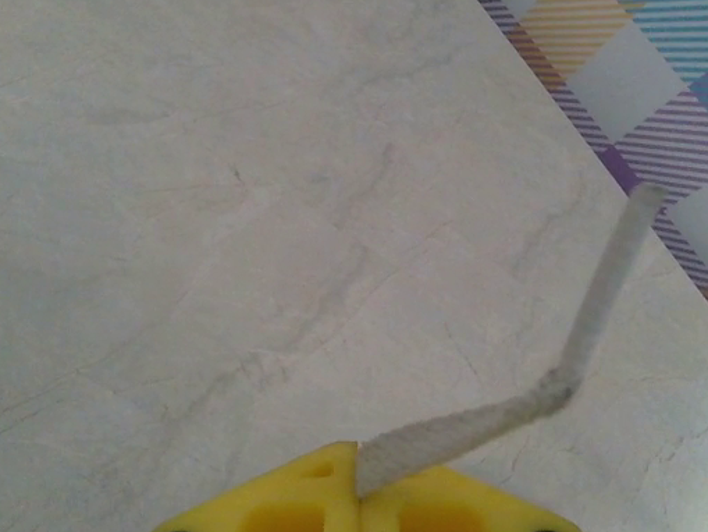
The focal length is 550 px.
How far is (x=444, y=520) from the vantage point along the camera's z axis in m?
0.07

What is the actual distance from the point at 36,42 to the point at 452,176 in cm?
27.3

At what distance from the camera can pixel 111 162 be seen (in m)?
0.28

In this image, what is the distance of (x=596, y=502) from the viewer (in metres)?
0.32

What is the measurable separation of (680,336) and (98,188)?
0.45 m

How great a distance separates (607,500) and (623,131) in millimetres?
397

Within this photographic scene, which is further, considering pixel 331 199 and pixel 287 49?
pixel 287 49

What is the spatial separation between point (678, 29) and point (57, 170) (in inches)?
21.27

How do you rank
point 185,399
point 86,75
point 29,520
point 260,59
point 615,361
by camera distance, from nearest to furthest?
1. point 29,520
2. point 185,399
3. point 86,75
4. point 260,59
5. point 615,361

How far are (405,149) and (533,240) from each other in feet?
0.39

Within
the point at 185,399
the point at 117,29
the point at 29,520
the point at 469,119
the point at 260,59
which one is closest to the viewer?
the point at 29,520

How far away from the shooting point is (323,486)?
0.247ft

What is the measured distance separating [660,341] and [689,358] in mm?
33

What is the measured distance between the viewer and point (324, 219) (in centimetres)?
32.8

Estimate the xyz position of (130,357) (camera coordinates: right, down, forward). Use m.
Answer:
(-0.098, 0.040, 0.240)

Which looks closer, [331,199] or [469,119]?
[331,199]

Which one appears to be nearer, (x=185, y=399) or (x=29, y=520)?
(x=29, y=520)

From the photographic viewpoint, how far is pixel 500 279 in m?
0.38

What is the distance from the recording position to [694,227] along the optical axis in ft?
1.80

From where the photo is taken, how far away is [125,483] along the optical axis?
0.709 feet

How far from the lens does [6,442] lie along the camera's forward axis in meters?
0.20

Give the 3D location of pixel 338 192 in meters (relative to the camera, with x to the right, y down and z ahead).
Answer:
(-0.009, -0.046, 0.343)

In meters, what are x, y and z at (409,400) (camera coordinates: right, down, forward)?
(0.030, 0.073, 0.296)
